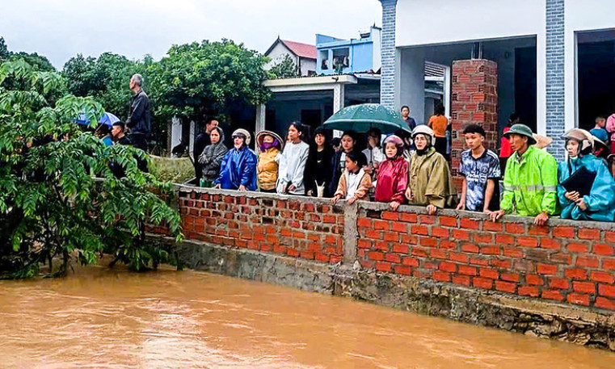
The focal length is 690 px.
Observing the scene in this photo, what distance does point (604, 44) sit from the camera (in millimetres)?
13164

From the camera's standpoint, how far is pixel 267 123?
21.4 metres

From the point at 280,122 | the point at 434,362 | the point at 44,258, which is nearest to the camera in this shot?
the point at 434,362

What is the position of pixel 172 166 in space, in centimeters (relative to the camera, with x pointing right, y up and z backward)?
(-220, 29, -1120)

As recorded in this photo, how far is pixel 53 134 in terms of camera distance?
26.4 feet

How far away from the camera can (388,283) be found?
6.79 m

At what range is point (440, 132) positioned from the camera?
489 inches

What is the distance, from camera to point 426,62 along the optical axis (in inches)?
578

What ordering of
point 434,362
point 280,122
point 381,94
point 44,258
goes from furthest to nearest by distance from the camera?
point 280,122 → point 381,94 → point 44,258 → point 434,362

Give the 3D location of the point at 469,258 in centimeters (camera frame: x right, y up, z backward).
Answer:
(147, -67, -620)

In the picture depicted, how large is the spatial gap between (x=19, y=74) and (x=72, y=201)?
1.92 meters

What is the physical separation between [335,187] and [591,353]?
346 cm

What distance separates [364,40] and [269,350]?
26149mm

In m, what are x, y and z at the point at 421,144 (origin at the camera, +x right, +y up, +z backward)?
(1.12, 0.39, -6.74)

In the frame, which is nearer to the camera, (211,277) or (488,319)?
(488,319)

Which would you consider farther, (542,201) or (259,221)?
(259,221)

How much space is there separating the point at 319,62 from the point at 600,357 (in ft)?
92.7

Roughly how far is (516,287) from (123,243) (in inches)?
192

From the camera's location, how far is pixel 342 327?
6145mm

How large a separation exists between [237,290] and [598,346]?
12.4ft

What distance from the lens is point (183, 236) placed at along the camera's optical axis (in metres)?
8.73

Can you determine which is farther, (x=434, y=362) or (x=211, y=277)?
(x=211, y=277)

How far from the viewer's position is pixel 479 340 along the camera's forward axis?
5.72 metres
